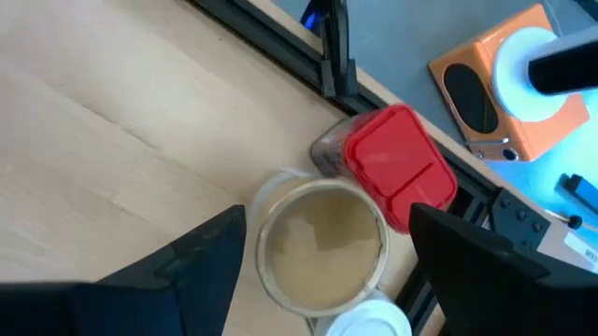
Give the end-effector-frame move to the tan-topped cylinder at 321,244, all three parts.
A: 0.0cm left, 2.1cm down and 1.6cm forward
B: 0.0cm left, 2.1cm up and 1.6cm forward
Answer: A
Tell me the sideways distance I'd have to cover to line up with the red box at 400,177.
A: 4.5cm right
B: 4.5cm left
Answer: A
Fingertips to the white lid at 363,321: how far?
A: 6.1cm
B: 2.7cm
C: 4.1cm
D: 1.8cm
Answer: A
